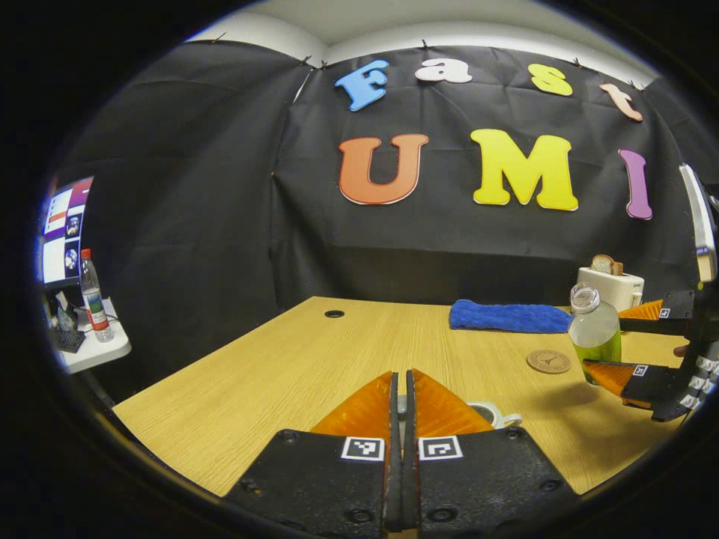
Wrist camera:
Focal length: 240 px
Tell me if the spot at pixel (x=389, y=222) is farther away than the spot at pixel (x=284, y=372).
Yes
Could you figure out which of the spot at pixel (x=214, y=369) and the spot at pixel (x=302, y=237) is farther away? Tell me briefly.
The spot at pixel (x=302, y=237) lies farther out.
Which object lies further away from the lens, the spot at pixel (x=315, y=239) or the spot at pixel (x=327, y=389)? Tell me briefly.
The spot at pixel (x=315, y=239).
